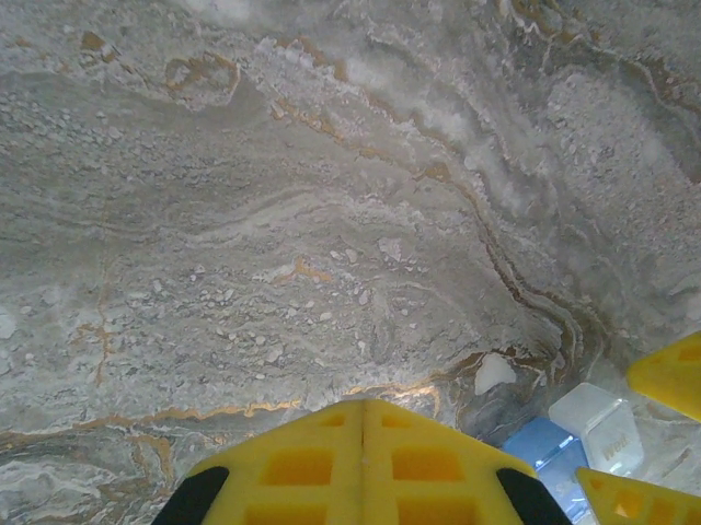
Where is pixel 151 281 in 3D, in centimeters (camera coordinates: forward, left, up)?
(13.6, 6.5, -0.6)

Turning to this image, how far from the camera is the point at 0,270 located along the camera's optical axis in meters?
0.12

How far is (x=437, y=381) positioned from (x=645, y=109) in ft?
0.51

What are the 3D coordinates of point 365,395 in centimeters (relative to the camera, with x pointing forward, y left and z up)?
(16.8, -0.4, -5.2)

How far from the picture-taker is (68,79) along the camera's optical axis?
12.0cm

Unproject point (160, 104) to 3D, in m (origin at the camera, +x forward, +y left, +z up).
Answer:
(0.129, 0.059, 0.048)

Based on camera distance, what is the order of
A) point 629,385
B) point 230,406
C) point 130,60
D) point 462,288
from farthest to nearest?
point 629,385, point 462,288, point 230,406, point 130,60

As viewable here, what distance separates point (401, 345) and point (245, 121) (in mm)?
100

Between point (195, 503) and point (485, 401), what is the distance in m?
0.16

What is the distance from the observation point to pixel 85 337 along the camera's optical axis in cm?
13.2

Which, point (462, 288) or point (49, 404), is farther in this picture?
point (462, 288)

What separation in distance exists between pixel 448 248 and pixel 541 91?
75 millimetres

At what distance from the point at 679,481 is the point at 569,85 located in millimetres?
233

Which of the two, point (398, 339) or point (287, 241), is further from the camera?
point (398, 339)

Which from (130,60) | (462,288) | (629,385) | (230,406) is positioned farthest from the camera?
(629,385)

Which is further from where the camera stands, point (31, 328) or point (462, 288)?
point (462, 288)

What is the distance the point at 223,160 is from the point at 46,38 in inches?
2.19

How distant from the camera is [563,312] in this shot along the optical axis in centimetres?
19.5

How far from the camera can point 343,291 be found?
15.8 centimetres

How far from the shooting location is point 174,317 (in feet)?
0.46

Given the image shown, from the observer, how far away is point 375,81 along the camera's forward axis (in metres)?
0.15

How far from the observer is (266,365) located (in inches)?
6.01

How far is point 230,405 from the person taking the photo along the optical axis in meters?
0.15
